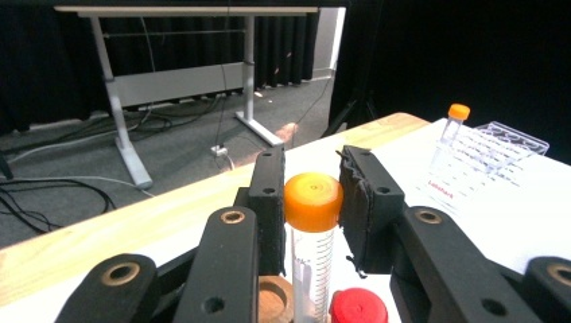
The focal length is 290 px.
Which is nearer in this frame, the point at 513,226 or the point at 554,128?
the point at 513,226

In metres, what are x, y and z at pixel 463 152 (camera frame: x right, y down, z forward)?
(0.225, -0.012, 0.367)

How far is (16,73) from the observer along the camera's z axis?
148.8 centimetres

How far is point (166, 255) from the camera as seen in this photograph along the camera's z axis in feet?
0.94

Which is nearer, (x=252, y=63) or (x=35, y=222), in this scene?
(x=35, y=222)

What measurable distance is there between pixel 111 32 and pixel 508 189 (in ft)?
5.95

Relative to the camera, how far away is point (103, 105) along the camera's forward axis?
73.34 inches

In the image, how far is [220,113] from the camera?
81.34 inches

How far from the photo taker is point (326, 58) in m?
2.88

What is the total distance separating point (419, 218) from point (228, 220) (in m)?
0.04

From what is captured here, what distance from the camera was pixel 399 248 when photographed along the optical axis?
7.4cm

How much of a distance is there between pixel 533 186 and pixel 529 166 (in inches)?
2.74

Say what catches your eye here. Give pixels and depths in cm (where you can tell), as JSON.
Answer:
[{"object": "clear plastic tray", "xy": [497, 144]}, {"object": "orange-capped tube", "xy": [311, 233], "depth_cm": 9.8}, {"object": "light wood strip", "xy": [167, 207], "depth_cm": 37.1}]

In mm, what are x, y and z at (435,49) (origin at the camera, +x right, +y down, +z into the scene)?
(605, -456, 1172)

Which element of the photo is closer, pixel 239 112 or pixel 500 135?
pixel 500 135

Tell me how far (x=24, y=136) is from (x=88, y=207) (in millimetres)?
814

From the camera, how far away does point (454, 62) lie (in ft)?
3.65

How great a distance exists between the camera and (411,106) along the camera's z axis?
135.0 cm
